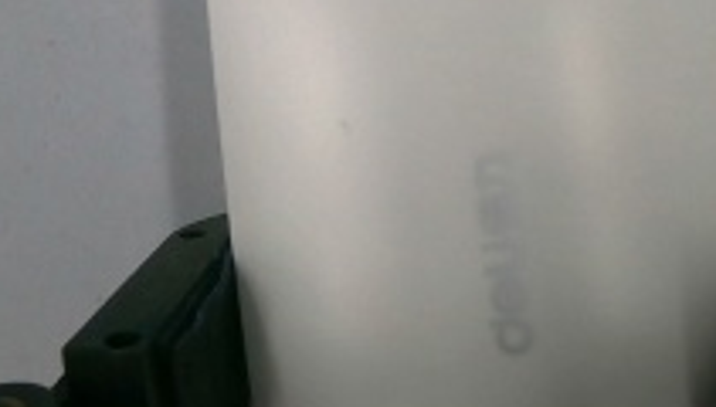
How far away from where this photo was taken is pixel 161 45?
0.115 meters

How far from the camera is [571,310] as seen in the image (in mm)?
92

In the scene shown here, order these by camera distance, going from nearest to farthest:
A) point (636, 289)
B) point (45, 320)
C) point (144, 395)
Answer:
1. point (144, 395)
2. point (636, 289)
3. point (45, 320)

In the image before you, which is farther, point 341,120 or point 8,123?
point 8,123

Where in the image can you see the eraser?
[483,140]

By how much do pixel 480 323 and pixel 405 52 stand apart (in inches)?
1.41

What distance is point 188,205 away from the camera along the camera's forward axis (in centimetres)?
11.4

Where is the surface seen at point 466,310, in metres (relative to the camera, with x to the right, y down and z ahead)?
(0.014, 0.014, 0.093)

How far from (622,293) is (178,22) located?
75 mm

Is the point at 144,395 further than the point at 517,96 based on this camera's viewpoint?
No

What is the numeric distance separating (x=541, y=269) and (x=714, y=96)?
0.033 metres

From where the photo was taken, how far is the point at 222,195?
0.113m

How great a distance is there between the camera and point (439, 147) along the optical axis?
0.094 meters

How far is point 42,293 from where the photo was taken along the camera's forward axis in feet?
0.373

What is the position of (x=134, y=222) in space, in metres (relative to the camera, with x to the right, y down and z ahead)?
(-0.033, 0.003, 0.114)

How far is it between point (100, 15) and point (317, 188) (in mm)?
52

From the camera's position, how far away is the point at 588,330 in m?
0.092

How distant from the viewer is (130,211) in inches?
4.48
